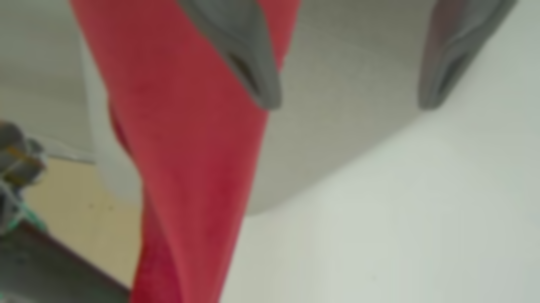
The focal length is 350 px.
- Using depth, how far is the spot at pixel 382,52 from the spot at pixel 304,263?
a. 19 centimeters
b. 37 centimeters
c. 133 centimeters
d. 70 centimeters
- d
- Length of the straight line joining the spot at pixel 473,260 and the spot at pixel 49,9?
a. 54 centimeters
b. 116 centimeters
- b
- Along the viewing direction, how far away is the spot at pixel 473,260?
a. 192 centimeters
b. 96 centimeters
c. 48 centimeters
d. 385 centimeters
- c
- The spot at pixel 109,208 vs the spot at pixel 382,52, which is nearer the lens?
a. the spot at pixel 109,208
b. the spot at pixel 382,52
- b
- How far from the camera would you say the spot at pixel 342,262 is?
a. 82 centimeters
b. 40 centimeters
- a
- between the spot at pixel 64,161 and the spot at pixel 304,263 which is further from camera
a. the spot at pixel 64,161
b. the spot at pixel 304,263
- a
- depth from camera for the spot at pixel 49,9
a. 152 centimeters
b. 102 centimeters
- b
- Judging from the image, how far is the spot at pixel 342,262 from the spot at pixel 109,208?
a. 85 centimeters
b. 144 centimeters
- b
